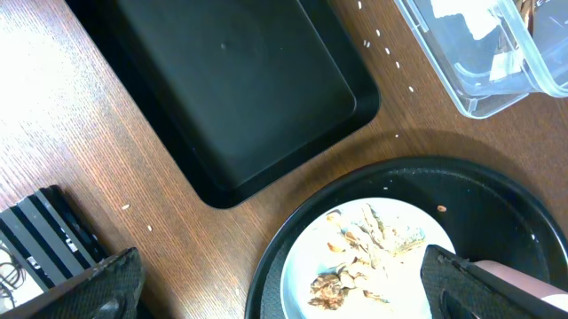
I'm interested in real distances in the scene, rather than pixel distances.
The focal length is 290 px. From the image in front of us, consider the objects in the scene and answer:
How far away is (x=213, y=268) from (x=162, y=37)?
0.24 metres

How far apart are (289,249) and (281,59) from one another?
191 millimetres

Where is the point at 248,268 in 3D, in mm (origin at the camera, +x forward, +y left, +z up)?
(309, 38, -116)

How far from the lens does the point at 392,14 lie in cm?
28.9

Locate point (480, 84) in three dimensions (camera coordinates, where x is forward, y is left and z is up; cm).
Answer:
(29.6, -20.3, 7.9)

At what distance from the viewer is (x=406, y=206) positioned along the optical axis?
29.3 centimetres

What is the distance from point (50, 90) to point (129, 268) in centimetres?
28.1

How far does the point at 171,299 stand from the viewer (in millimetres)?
308

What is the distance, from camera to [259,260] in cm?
30.8

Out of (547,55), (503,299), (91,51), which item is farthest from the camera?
(547,55)

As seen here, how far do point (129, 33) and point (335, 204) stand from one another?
263 millimetres

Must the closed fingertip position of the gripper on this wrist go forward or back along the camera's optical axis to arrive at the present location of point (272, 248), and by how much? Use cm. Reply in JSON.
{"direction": "forward", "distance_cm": 19.3}

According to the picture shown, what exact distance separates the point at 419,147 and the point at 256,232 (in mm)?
195

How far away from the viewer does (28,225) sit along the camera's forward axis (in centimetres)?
27.4

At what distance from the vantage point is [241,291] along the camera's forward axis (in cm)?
31.1

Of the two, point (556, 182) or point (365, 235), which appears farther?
point (556, 182)

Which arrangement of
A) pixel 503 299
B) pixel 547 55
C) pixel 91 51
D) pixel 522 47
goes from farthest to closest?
pixel 547 55, pixel 91 51, pixel 522 47, pixel 503 299

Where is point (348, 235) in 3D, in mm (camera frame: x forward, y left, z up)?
(299, -66, -78)

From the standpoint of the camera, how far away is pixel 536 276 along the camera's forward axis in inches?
12.77

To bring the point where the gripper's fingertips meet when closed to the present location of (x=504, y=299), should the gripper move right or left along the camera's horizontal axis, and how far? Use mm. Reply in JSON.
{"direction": "right", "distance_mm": 48}

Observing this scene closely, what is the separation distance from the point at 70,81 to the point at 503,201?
464mm

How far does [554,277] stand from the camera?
320 millimetres

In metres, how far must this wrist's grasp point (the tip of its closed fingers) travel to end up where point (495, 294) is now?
0.06

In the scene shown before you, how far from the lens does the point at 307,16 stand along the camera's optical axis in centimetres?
28.2

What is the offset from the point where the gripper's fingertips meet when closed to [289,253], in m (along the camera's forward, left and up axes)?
(0.194, -0.006, -0.060)

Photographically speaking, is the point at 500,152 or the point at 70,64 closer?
the point at 70,64

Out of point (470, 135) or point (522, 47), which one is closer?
point (522, 47)
